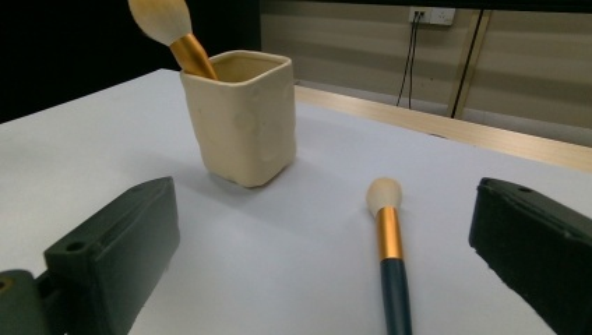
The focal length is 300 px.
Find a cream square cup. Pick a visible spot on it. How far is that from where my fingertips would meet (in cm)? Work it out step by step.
Where the fingertips would meet: pixel (319, 184), depth ≈ 11.2 cm
Cream square cup: pixel (240, 106), depth ≈ 24.1 cm
Ahead = object depth − fingertip depth = 24.1 − 11.2 = 12.9 cm
Right of the fingertips ≈ -5.2 cm
Down from the fingertips ≈ -5.4 cm
Total distance = √(ahead² + right² + down²) = √(12.9² + (-5.2)² + (-5.4)²) = 14.9 cm
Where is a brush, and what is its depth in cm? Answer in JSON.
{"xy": [161, 16], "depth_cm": 23.0}
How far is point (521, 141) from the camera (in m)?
0.384
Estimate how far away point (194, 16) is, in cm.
106.1
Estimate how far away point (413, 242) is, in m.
0.237
